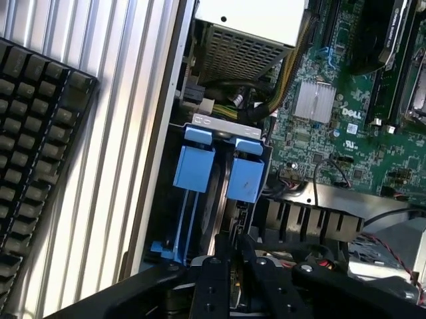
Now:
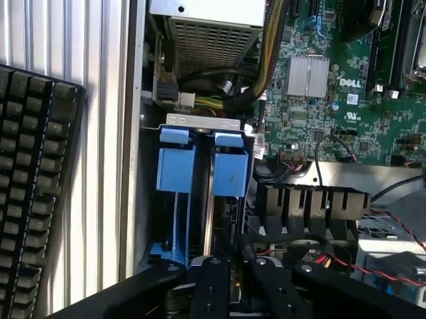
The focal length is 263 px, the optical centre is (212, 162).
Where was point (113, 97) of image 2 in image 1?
[125, 94]
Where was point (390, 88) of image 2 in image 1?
[387, 123]
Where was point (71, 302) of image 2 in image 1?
[46, 298]
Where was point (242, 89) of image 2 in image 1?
[256, 103]
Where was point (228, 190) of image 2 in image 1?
[241, 195]
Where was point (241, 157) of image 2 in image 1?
[258, 165]
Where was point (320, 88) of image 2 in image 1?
[324, 114]
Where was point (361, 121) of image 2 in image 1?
[357, 150]
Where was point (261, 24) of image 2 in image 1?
[294, 45]
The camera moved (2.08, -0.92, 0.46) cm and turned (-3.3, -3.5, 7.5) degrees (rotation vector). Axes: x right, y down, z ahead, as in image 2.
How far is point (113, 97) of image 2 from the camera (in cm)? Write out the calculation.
Match in image 1: (125, 94)
Lens distortion: small
With the camera's turn undone = (125, 94) rotated by (3.3, 3.5, -7.5) degrees = (132, 90)
Disparity in x = 132 - 113 = 19 px
Pixels from centre = 132 - 212 = -80 px
Depth = (focal length * move right - pixels from centre * move ahead) / disparity = (263 * 2.08 - (-80) * 0.46) / 19 = (547.04 - (-36.8)) / 19 = 583.84 / 19 = 30.7 cm
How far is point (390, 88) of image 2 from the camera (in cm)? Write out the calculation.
Match in image 1: (387, 123)
Lens distortion: small
With the camera's turn undone = (387, 123) rotated by (3.3, 3.5, -7.5) degrees = (406, 80)
Disparity in x = 406 - 390 = 16 px
Pixels from centre = 406 - 212 = 194 px
Depth = (focal length * move right - pixels from centre * move ahead) / disparity = (263 * 2.08 - 194 * 0.46) / 16 = (547.04 - 89.24) / 16 = 457.8 / 16 = 28.6 cm
